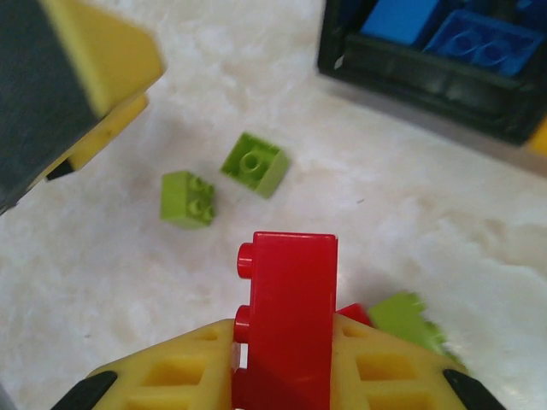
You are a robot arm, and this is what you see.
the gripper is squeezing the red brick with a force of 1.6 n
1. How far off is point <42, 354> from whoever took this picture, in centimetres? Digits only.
25.6
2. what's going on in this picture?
a gripper with yellow fingers is holding a red toy brick above a pale mottled surface with some green bricks on it and a black bin of blue bricks nearby.
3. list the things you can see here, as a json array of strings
["red toy brick", "green toy bricks", "blue toy bricks", "black bin", "yellow gripper fingers", "yellow and dark grey object", "pale mottled surface"]
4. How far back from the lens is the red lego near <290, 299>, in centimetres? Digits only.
7.3
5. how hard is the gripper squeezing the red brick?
it's squeezing with a force of 1.6 n.
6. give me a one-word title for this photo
bricks
